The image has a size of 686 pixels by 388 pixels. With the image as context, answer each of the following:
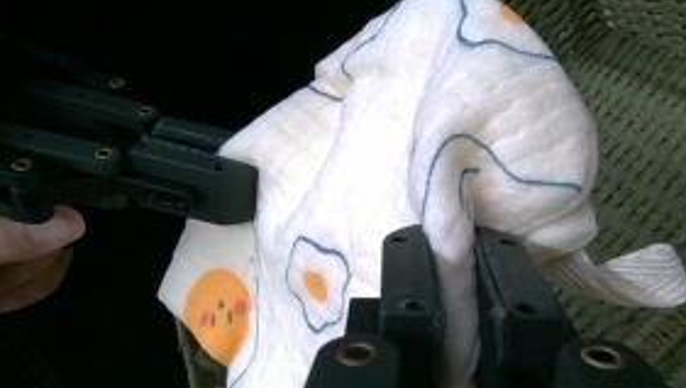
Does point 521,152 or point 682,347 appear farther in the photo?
point 682,347

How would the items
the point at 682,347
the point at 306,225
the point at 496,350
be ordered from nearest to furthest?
the point at 496,350, the point at 306,225, the point at 682,347

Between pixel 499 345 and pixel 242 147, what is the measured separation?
13.0cm

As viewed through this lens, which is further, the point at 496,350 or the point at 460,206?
the point at 460,206

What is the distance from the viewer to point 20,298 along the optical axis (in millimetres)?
227

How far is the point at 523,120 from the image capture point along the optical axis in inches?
4.21

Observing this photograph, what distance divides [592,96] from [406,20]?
305 mm

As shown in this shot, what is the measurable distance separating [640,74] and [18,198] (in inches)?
15.17

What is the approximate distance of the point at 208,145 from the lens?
0.195 metres

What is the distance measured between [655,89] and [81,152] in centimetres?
35.6

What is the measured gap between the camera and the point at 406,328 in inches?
2.96

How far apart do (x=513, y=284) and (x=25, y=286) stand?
0.213 meters

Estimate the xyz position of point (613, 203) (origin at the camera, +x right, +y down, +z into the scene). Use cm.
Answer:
(17.5, 0.6, 32.6)

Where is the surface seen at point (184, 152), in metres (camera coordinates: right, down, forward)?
(-0.052, -0.013, 0.183)

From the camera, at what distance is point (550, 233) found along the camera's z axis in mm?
112

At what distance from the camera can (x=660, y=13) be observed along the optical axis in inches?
13.79

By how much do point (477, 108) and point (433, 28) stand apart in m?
0.033

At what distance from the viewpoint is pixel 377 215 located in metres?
0.134

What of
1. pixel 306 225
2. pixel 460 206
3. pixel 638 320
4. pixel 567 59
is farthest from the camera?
pixel 567 59

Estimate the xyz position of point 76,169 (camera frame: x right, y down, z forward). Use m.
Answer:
(-0.081, -0.007, 0.172)

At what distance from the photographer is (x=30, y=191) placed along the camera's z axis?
0.162 meters

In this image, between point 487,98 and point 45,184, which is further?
point 45,184

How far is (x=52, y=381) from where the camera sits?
0.560m
